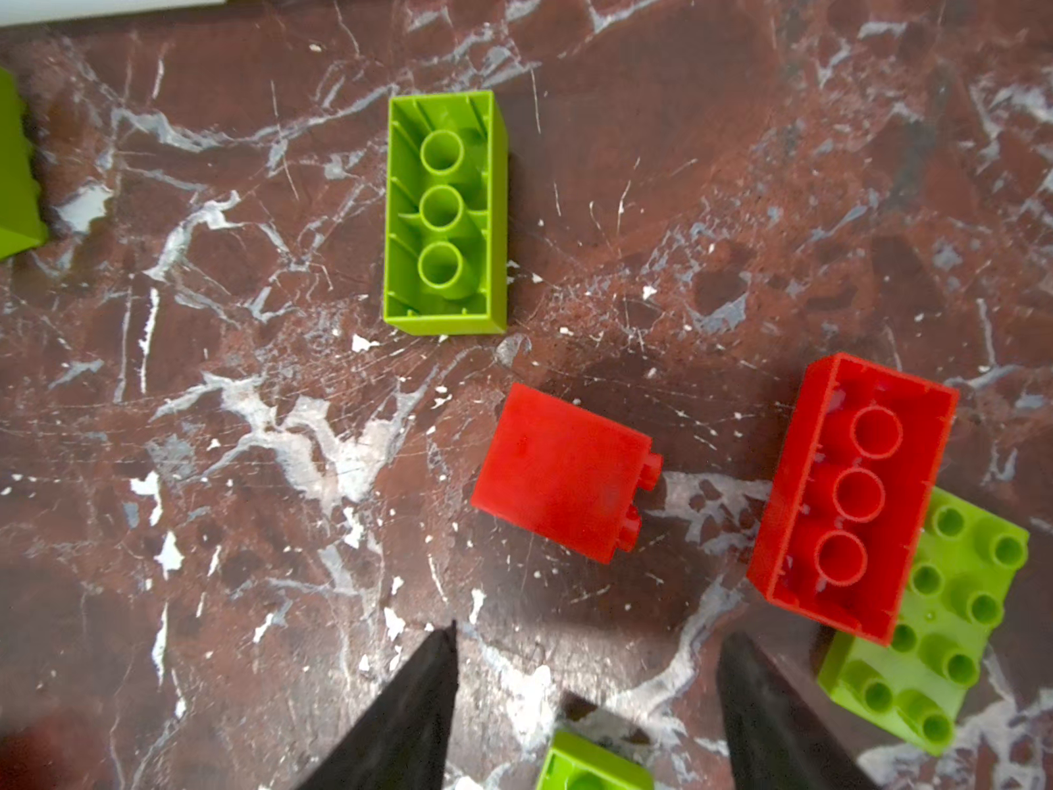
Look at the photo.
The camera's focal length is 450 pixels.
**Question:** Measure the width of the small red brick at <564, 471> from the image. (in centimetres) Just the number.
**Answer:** 3.9

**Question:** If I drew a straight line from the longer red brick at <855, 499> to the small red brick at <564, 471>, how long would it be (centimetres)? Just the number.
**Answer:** 7.9

